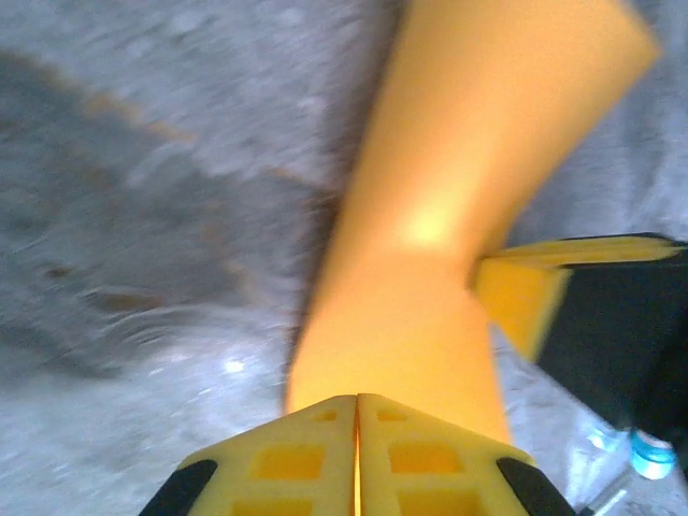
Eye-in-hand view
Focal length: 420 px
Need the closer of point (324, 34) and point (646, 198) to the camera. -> Point (324, 34).
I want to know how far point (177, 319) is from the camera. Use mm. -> 97 mm.
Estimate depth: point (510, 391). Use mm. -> 233 mm.
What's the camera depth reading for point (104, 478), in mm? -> 99 mm.
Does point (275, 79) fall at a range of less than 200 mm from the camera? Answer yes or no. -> Yes.
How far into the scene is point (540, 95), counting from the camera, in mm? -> 152 mm.
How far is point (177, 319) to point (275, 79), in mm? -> 58 mm.
